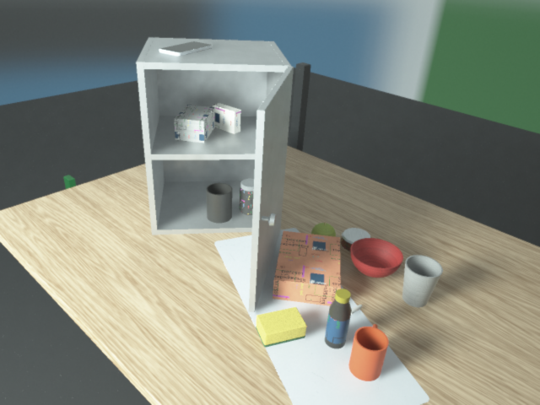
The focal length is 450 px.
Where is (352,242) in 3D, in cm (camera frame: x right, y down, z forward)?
(22.8, 11.1, 125.7)

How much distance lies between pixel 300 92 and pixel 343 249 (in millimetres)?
1304

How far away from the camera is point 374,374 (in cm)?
88.9

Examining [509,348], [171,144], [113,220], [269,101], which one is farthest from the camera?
[113,220]

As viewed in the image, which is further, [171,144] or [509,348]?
[171,144]

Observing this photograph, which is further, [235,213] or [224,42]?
[235,213]

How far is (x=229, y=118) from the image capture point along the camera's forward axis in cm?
131.2

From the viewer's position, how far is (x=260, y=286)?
1.075m

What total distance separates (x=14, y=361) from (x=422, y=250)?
5.639 feet

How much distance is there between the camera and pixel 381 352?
33.90 inches

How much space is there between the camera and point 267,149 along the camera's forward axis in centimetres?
89.6

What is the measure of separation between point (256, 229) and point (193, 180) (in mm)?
679

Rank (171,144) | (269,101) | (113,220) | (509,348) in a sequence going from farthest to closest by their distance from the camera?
(113,220), (171,144), (509,348), (269,101)

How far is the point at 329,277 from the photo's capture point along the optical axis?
1079mm

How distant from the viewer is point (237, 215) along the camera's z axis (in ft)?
4.523

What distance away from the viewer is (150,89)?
1.191 m

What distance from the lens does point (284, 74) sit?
1.026 meters

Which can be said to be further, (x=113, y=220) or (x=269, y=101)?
(x=113, y=220)

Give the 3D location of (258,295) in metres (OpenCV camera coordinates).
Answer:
(-0.027, 0.220, 1.069)

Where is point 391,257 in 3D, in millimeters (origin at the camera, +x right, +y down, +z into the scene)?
(326, 149, 1220)

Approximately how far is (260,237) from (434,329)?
456 mm

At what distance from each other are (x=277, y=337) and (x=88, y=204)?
2.609ft

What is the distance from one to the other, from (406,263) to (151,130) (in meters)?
0.728
